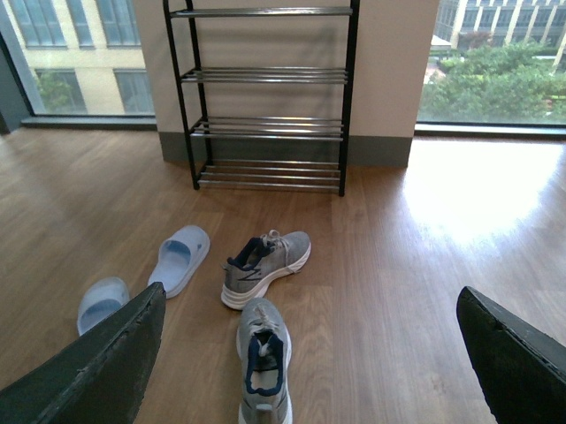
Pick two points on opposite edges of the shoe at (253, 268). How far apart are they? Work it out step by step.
Actual size ~ 23.8 cm
Endpoints: (222, 291), (305, 233)
Size in the image = sqrt((305 - 222)**2 + (291 - 233)**2) = 101 px
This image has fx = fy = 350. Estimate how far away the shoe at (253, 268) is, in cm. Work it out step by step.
Depth = focal length * actual size / size in the image = 350 * 23.8 / 101 = 82.5 cm
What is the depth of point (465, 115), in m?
1.639
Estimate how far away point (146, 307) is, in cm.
8.6
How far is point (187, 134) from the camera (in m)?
1.230
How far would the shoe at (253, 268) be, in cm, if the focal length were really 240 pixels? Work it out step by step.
Depth = focal length * actual size / size in the image = 240 * 23.8 / 101 = 56.6 cm
